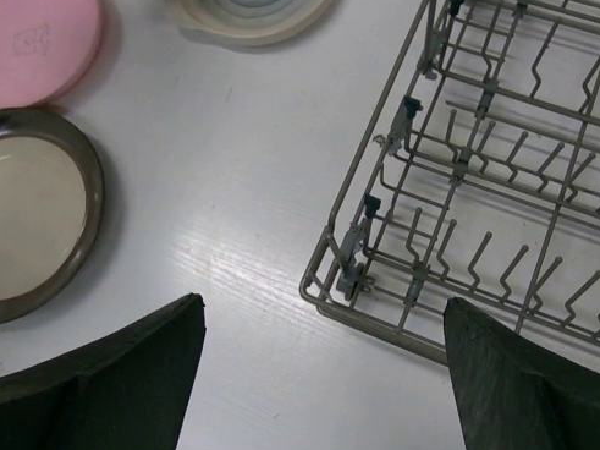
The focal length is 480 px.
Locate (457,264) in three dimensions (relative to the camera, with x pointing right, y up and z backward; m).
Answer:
(0.142, -0.036, -0.423)

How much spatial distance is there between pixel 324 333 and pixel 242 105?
24.9 centimetres

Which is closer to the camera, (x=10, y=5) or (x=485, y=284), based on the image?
(x=485, y=284)

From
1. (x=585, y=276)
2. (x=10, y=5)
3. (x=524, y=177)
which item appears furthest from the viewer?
(x=10, y=5)

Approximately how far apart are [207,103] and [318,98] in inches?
4.65

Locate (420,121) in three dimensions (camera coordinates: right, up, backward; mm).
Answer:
(120, 102, -472)

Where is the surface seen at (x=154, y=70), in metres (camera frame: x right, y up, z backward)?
(-0.157, 0.168, -0.542)

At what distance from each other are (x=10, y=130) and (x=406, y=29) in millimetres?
426

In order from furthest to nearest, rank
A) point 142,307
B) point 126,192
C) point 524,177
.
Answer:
point 126,192, point 142,307, point 524,177

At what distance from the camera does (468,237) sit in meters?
0.43

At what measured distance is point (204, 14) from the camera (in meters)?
0.55

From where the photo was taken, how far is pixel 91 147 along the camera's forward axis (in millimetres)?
496

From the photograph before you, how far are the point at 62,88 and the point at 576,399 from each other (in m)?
0.58

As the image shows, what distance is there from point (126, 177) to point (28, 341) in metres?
0.19

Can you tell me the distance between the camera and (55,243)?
49.4 cm

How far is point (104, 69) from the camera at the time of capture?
21.82 inches

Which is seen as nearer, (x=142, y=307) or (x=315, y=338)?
(x=315, y=338)

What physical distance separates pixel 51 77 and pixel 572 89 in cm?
55.2

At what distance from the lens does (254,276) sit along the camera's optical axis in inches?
18.06

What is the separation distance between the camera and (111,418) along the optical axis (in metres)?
0.09

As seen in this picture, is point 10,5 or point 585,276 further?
point 10,5

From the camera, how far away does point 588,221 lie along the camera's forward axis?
1.332 feet

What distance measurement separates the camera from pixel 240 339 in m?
0.45
